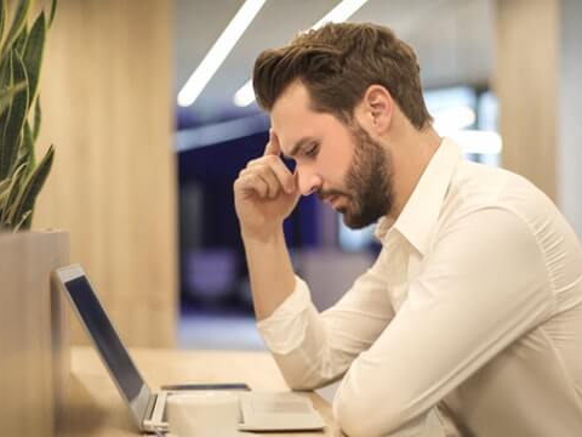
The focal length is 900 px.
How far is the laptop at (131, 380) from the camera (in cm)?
131.2
